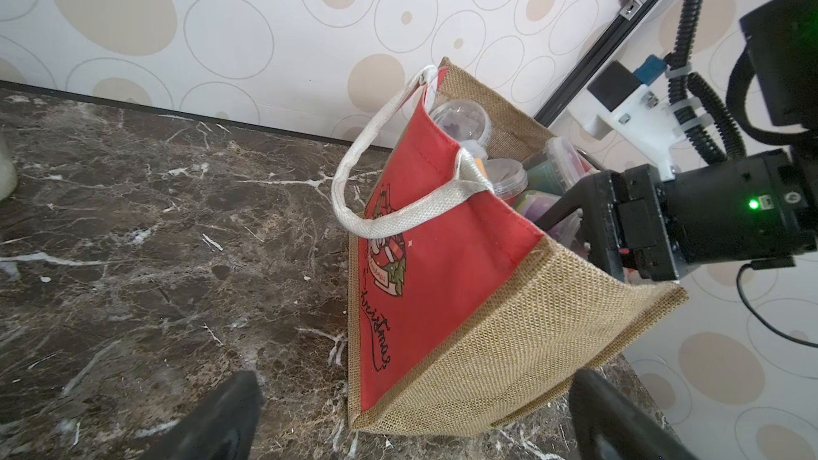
1. The gripper should line up with the bag located at x=481, y=312; which way should it move sideways?
(A) right (B) left
A
2. Should the bag located at x=481, y=312 go down or up in the frame in order to reach the white handle located at x=469, y=181?
(A) down (B) up
B
3. Would a 10 in forward shift leave the gripper's fingertips short of the white handle located at x=469, y=181?
(A) No (B) Yes
A
4. Would moving the gripper left take it toward the white handle located at x=469, y=181?
(A) Yes (B) No
B
